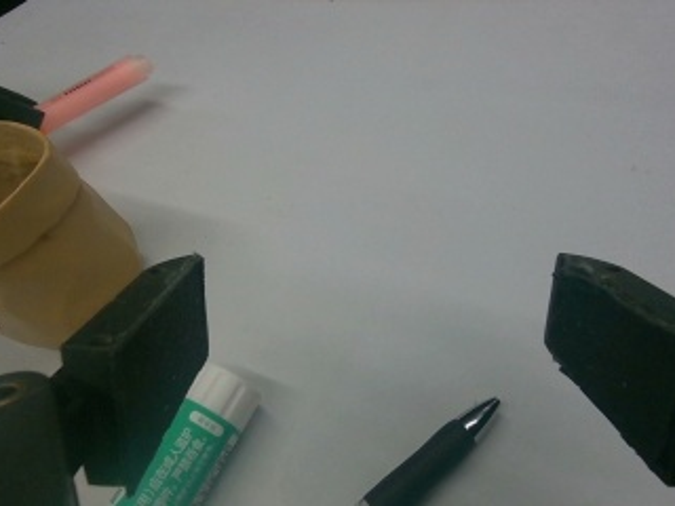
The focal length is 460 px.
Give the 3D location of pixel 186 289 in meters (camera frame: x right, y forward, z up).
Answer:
(-0.029, 0.087, -0.007)

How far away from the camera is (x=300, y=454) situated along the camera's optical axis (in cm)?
16.0

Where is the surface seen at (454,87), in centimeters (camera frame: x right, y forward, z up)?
(7.1, 27.7, 10.0)

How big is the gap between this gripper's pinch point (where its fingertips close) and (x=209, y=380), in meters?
0.078

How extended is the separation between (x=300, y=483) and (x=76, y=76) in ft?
1.278

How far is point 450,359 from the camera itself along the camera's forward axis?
172 millimetres

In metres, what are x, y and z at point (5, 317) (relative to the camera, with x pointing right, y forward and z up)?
(-0.131, 0.179, -0.025)

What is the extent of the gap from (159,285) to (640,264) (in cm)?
18.2

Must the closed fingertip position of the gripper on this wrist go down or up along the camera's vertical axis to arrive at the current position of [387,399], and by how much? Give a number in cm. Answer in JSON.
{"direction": "down", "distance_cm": 4.7}

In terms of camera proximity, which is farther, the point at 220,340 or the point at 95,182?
the point at 95,182

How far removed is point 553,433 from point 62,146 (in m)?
0.343

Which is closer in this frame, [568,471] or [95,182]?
[568,471]

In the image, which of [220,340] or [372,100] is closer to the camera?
[220,340]

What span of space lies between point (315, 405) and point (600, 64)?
251 mm

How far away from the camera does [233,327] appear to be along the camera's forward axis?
19.9cm

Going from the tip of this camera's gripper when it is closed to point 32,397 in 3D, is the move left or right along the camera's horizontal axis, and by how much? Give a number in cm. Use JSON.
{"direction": "left", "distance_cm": 4.7}

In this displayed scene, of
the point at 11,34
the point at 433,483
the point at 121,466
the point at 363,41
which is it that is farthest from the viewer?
the point at 11,34

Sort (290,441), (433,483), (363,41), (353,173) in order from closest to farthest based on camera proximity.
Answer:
(433,483), (290,441), (353,173), (363,41)

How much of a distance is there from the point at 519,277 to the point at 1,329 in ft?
0.714

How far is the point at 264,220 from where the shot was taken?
0.236 meters

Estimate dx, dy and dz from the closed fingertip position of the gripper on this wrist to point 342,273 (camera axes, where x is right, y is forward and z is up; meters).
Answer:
(-0.006, 0.094, -0.003)

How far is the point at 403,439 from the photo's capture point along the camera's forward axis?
157mm

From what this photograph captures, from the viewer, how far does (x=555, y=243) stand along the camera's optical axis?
195mm

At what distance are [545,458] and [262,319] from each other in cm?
11.8

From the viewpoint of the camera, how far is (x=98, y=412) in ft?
0.214

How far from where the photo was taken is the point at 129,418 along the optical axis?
0.067m

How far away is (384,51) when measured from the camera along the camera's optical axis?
0.319m
